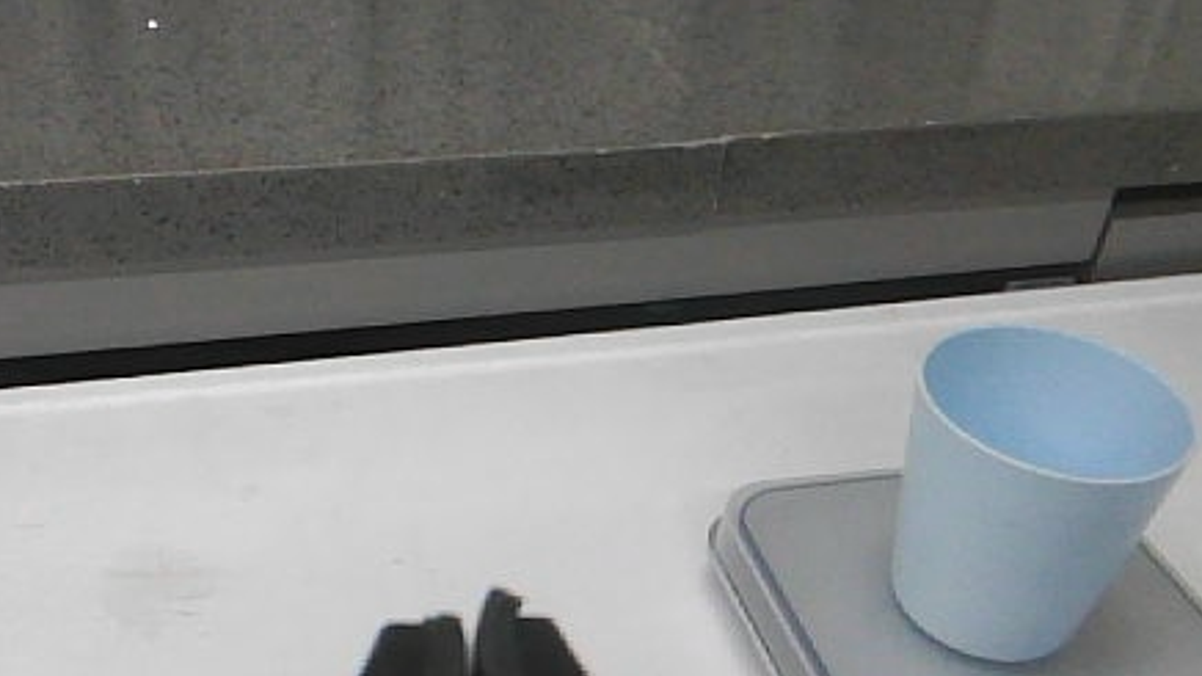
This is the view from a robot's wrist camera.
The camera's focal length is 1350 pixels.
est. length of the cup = 10.1 cm
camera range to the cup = 41.2 cm
